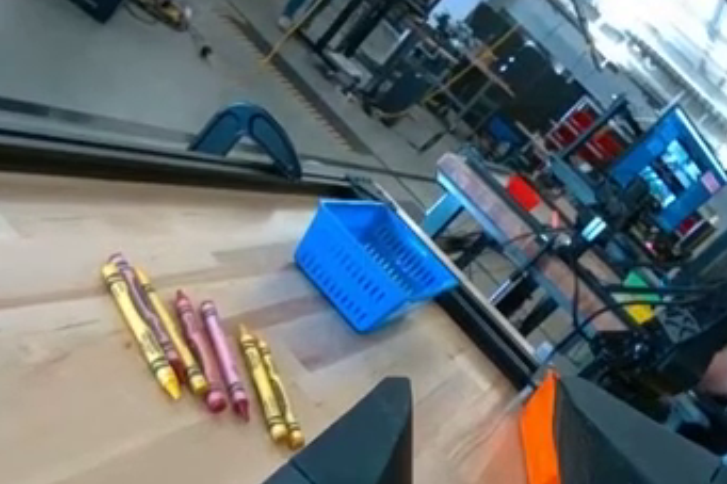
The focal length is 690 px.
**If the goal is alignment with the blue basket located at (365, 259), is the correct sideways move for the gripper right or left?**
left

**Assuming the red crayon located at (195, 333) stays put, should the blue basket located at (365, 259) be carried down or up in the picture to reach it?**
down

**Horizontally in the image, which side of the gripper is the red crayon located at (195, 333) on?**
left

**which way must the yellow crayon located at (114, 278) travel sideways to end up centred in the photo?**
right

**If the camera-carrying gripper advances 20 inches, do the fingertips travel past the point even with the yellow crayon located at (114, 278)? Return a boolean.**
true

